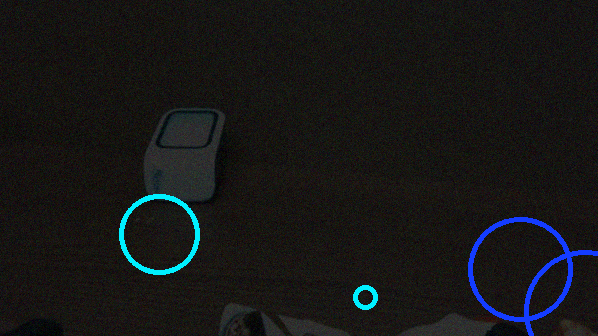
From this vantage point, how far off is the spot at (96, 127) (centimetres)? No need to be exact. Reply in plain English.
The z-distance from the camera to the spot at (96, 127) is 73 centimeters.
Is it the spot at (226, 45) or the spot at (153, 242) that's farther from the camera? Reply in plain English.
Between the spot at (153, 242) and the spot at (226, 45), the one that lies farther from the camera is the spot at (226, 45).
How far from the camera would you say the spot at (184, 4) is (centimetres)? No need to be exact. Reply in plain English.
As far as I can tell, the spot at (184, 4) is 61 centimeters from the camera.
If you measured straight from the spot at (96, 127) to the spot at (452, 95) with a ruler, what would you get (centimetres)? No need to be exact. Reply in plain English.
The spot at (452, 95) lies at a distance from the spot at (96, 127) of about 56 centimeters.
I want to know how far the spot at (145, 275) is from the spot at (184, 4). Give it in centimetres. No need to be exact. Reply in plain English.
From the spot at (145, 275) to the spot at (184, 4) it is 39 centimeters.
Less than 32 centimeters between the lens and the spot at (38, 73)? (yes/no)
No.
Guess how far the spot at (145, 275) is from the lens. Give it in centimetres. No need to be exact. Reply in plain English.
In this image, the depth of the spot at (145, 275) is roughly 41 centimeters.
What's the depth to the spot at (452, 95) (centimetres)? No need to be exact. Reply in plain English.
The spot at (452, 95) is at a depth of 57 centimeters.
